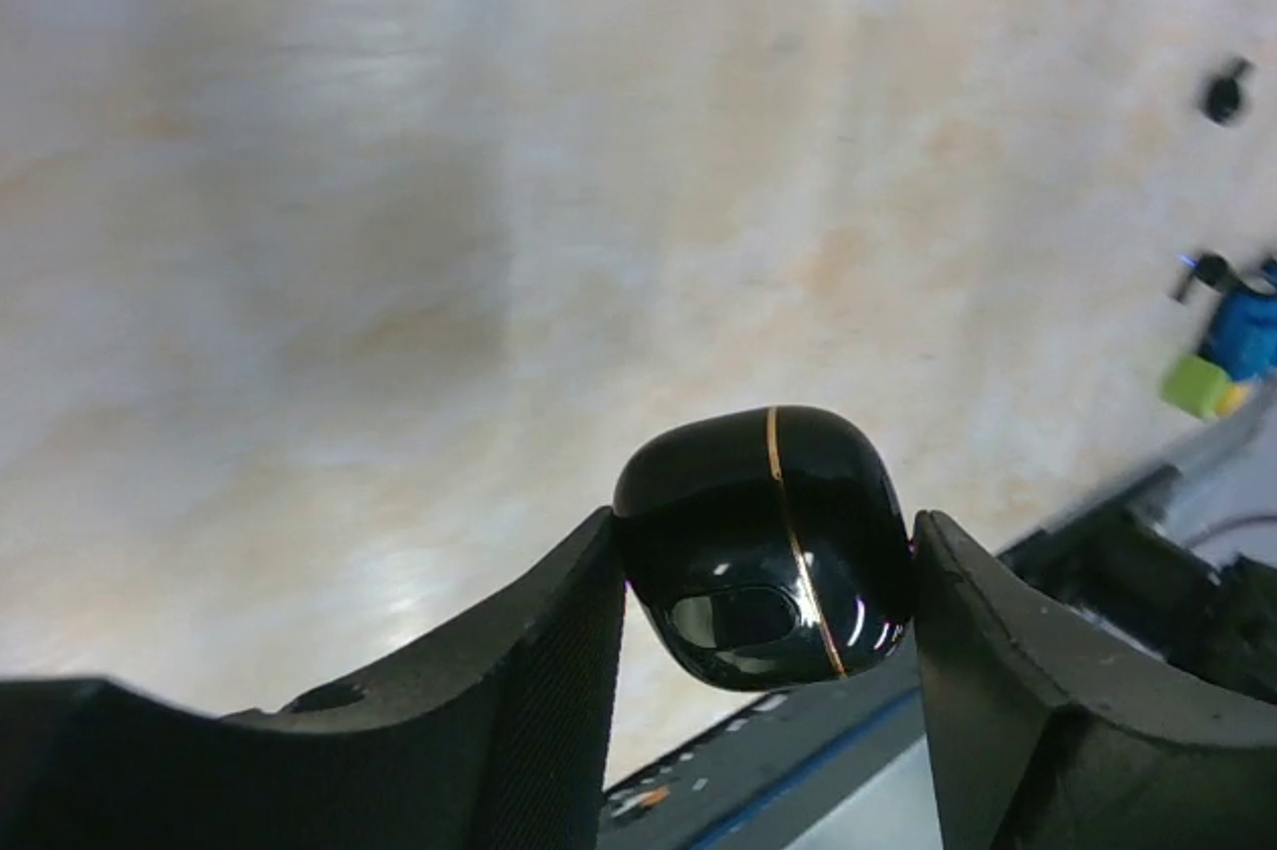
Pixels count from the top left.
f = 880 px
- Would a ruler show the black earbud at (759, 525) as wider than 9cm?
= No.
